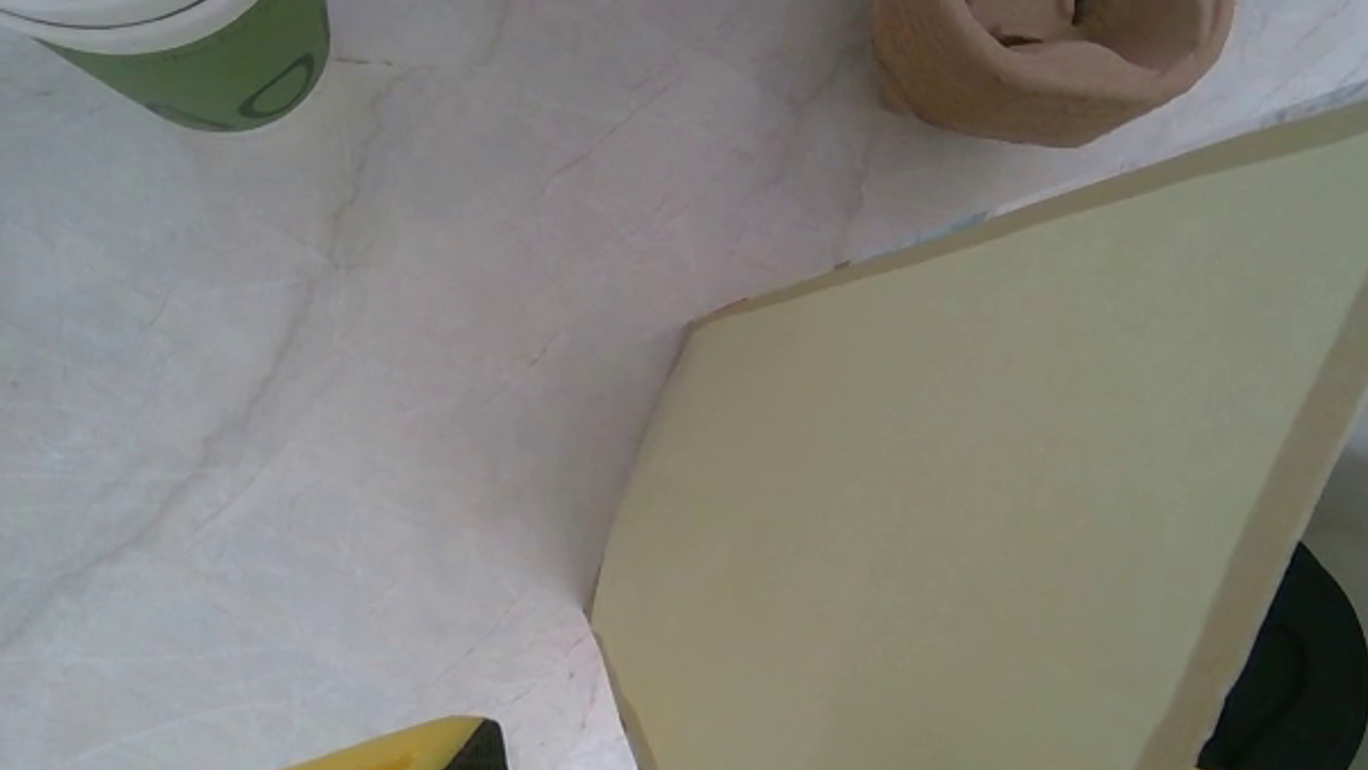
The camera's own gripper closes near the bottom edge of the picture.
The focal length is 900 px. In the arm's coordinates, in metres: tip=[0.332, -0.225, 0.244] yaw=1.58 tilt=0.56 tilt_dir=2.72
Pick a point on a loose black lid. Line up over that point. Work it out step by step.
Loose black lid: at (1303, 673)
Spot straight below the gripper: (555, 557)
Error right in the image ≈ 0.187 m
Error up in the image ≈ -0.026 m
Image right, in the arm's axes = (cos(yaw), sin(yaw)) = (cos(1.58), sin(1.58)) = (-0.009, 1.000)
Image up, in the arm's axes = (-sin(yaw), cos(yaw)) = (-1.000, -0.009)
Move = error right × image right + error up × image up = 0.187 × (-0.009, 1.000) + (-0.026) × (-1.000, -0.009) = (0.024, 0.187) m
Target = tip + move = (0.332, -0.225) + (0.024, 0.187) = (0.356, -0.038) m
Distance to move = √(0.024² + 0.187²) = 0.189 m
Lined up before moving (within 0.02 m)? 0.189 ≥ 0.02, so no
